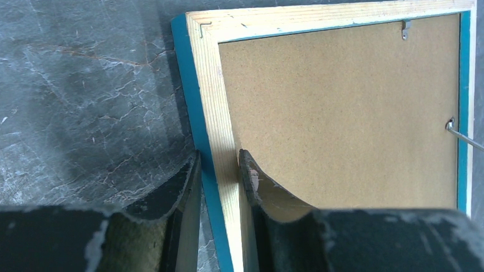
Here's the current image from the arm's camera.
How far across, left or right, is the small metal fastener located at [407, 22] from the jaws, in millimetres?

162 right

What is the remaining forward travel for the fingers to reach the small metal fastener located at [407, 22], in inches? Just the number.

5.2

